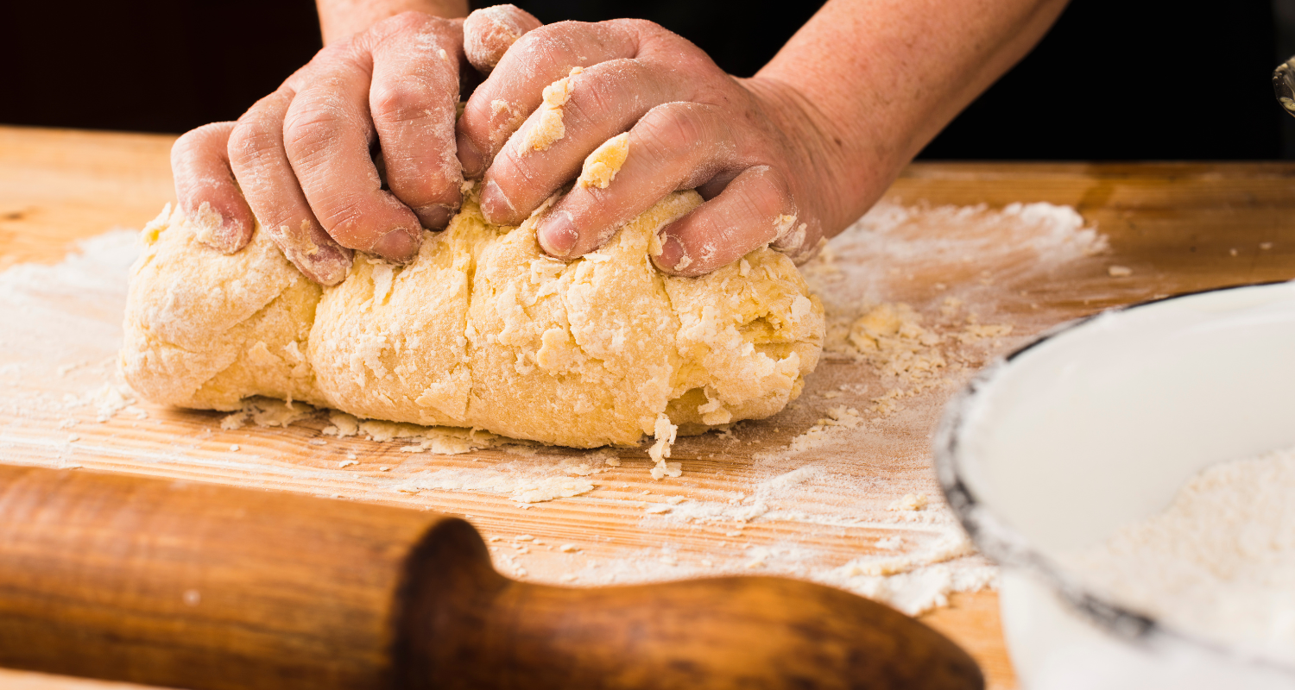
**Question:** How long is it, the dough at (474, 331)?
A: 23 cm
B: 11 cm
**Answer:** A: 23 cm

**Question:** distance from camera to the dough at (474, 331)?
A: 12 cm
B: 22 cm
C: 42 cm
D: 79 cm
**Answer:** C: 42 cm

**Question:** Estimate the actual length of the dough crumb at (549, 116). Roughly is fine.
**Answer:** 3 cm

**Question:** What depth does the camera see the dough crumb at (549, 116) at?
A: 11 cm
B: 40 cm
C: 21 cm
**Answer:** B: 40 cm

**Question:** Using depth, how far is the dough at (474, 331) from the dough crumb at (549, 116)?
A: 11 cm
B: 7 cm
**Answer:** B: 7 cm

